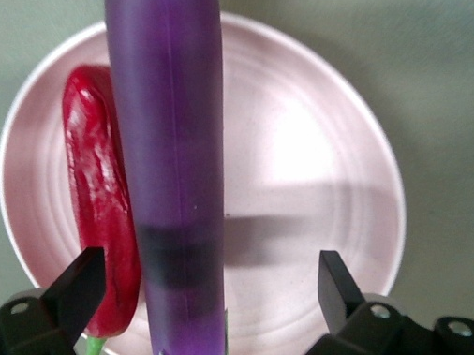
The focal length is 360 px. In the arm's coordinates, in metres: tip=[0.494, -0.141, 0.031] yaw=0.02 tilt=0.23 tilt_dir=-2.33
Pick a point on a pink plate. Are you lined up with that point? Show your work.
Pink plate: pixel (308, 167)
Where the gripper would land: (212, 271)
Error right in the picture ~ 0.042 m
Error up in the picture ~ 0.041 m
Picture right, in the arm's axes = (cos(yaw), sin(yaw)) = (cos(0.02), sin(0.02)) = (1.000, 0.020)
Picture up, in the arm's axes = (-sin(yaw), cos(yaw)) = (-0.020, 1.000)
Move = error right * picture right + error up * picture up = 0.042 * (1.000, 0.020) + 0.041 * (-0.020, 1.000) = (0.041, 0.042) m
Goal = tip + move = (0.494, -0.141) + (0.041, 0.042) = (0.535, -0.099) m
Distance to move = sqrt(0.041**2 + 0.042**2) = 0.059 m
Lined up (within 0.02 m)? 0.059 >= 0.02, so no
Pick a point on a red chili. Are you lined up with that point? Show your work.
Red chili: pixel (100, 196)
Where the gripper would land: (212, 271)
Error right in the picture ~ -0.050 m
Error up in the picture ~ 0.035 m
Picture right, in the arm's axes = (cos(yaw), sin(yaw)) = (cos(0.02), sin(0.02)) = (1.000, 0.020)
Picture up, in the arm's axes = (-sin(yaw), cos(yaw)) = (-0.020, 1.000)
Move = error right * picture right + error up * picture up = -0.050 * (1.000, 0.020) + 0.035 * (-0.020, 1.000) = (-0.051, 0.034) m
Goal = tip + move = (0.494, -0.141) + (-0.051, 0.034) = (0.443, -0.107) m
Distance to move = sqrt((-0.051)**2 + 0.034**2) = 0.061 m
Lined up (within 0.02 m)? 0.061 >= 0.02, so no
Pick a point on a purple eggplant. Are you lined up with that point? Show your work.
Purple eggplant: pixel (168, 140)
Where the gripper would land: (212, 271)
Error right in the picture ~ -0.007 m
Error up in the picture ~ 0.069 m
Picture right, in the arm's axes = (cos(yaw), sin(yaw)) = (cos(0.02), sin(0.02)) = (1.000, 0.020)
Picture up, in the arm's axes = (-sin(yaw), cos(yaw)) = (-0.020, 1.000)
Move = error right * picture right + error up * picture up = -0.007 * (1.000, 0.020) + 0.069 * (-0.020, 1.000) = (-0.008, 0.069) m
Goal = tip + move = (0.494, -0.141) + (-0.008, 0.069) = (0.486, -0.072) m
Distance to move = sqrt((-0.008)**2 + 0.069**2) = 0.069 m
Lined up (within 0.02 m)? 0.069 >= 0.02, so no
